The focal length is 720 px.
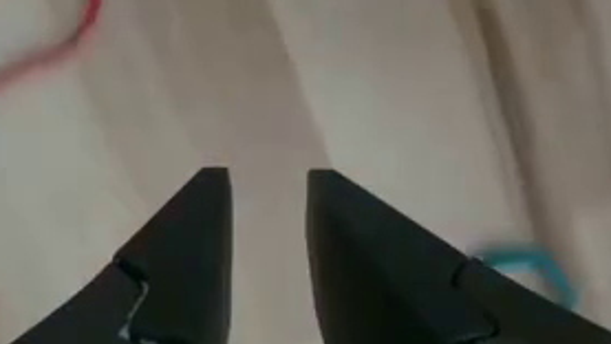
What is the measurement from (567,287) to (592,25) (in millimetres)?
58

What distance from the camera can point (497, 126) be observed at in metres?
0.153

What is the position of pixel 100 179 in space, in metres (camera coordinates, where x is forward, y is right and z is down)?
(0.159, -0.046, 0.002)

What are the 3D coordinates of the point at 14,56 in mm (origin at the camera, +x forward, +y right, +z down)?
(147, -63, -25)

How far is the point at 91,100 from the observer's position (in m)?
0.151

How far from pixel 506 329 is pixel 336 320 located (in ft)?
0.106

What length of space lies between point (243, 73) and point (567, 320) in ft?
0.304

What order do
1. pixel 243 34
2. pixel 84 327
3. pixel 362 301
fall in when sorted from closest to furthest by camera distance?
pixel 84 327
pixel 362 301
pixel 243 34

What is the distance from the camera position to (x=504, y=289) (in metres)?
0.075

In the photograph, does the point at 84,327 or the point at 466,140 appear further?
the point at 466,140

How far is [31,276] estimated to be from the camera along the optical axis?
6.69 inches

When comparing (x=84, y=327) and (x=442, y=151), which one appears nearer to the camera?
(x=84, y=327)

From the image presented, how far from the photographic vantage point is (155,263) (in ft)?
0.238

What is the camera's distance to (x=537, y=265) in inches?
6.52

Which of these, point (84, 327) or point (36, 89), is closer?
point (84, 327)

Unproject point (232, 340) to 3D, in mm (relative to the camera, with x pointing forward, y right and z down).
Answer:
(176, -18, 40)

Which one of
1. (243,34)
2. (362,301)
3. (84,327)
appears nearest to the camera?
(84,327)

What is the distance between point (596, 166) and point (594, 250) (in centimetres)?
1.9

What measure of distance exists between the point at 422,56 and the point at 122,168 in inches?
2.71

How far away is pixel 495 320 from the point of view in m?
0.068

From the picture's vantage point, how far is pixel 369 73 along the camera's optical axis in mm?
148

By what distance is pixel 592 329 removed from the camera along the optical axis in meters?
0.070

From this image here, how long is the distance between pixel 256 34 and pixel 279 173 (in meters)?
0.031
